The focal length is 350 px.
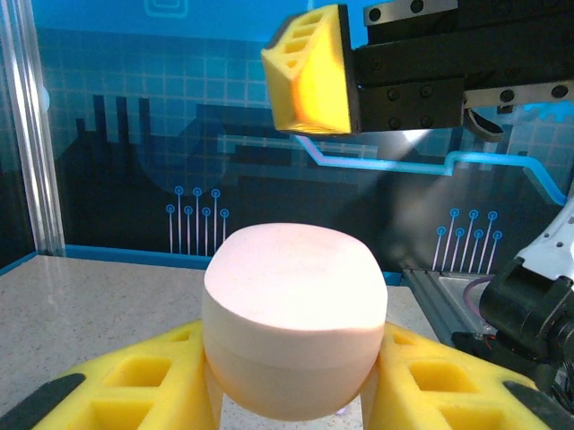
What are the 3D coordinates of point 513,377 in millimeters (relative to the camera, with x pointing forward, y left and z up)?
(62, -40, -29)

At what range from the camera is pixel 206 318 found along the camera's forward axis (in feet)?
0.221

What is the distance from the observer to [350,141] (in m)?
0.641

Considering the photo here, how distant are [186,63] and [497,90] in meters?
0.570

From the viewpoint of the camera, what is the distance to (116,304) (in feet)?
1.722

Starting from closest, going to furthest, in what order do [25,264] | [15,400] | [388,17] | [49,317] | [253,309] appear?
1. [253,309]
2. [388,17]
3. [15,400]
4. [49,317]
5. [25,264]

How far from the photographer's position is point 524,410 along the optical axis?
0.174 feet

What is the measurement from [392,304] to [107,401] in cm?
57.4

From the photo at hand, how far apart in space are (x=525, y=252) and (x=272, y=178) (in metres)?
0.426

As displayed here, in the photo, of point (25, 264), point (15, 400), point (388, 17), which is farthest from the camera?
point (25, 264)

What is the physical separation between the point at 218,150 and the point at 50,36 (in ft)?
1.154

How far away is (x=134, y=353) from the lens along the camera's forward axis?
69mm

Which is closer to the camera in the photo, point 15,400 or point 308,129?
point 308,129

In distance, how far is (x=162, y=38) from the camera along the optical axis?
1.986 ft

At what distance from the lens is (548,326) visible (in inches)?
12.93

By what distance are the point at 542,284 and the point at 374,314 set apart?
14.79 inches

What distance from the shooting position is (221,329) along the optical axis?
63 mm

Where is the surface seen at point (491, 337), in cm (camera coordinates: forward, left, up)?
(47.4, -28.0, -16.9)

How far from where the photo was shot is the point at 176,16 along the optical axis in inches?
23.36

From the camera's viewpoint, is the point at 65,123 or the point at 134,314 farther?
the point at 65,123

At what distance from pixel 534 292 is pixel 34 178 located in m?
0.809

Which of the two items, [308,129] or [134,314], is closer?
[308,129]

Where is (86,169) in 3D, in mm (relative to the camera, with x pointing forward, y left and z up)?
(684, 396, 88)
